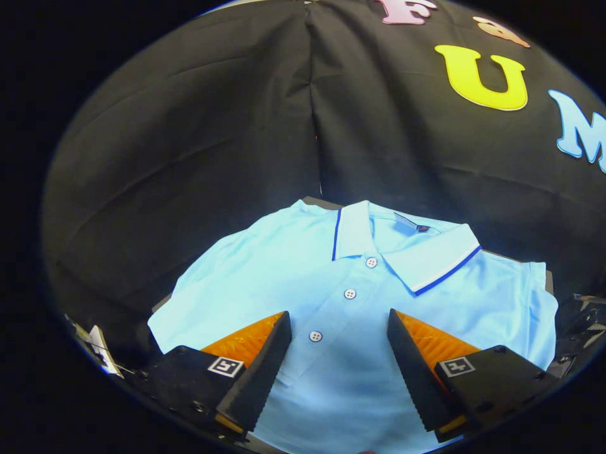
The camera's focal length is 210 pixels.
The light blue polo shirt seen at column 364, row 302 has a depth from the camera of 6 inches.
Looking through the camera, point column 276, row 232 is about 11 inches away.
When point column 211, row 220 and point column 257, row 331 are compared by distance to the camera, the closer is point column 257, row 331.
